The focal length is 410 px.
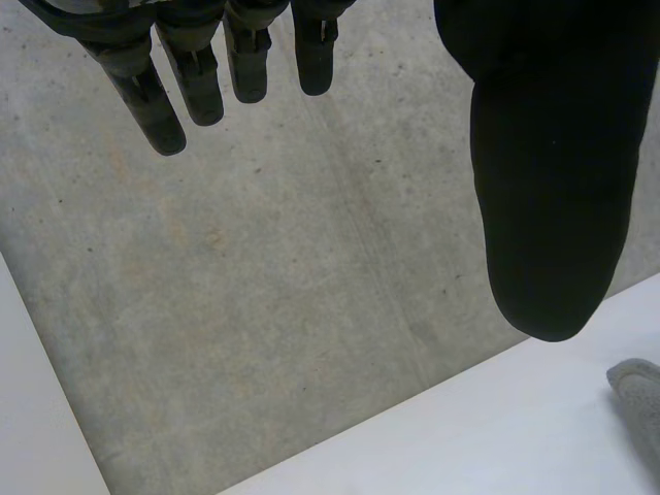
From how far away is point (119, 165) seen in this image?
0.681 metres

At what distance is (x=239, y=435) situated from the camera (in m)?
0.703

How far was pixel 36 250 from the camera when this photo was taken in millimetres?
664

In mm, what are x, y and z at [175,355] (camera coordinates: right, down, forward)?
(-266, 179, 691)

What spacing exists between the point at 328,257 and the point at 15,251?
0.519 meters

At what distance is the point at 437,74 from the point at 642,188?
0.490 metres

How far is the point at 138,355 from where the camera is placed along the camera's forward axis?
68.3 centimetres

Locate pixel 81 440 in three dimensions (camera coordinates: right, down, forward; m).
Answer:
(-0.402, 0.307, 0.647)

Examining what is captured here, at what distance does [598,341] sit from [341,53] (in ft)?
2.221

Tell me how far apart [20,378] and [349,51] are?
75.7cm

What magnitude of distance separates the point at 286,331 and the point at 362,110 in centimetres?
42.4

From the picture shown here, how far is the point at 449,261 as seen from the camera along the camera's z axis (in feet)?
2.507

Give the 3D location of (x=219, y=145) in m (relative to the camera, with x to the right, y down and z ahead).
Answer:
(-0.195, -0.183, 0.705)

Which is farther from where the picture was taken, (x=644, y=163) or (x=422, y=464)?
(x=644, y=163)

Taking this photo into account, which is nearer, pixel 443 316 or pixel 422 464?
pixel 422 464

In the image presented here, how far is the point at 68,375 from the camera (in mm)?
668

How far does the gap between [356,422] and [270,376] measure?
0.580 ft

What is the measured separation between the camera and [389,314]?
0.745 m

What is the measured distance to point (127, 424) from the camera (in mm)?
679

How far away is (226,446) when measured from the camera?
27.55 inches
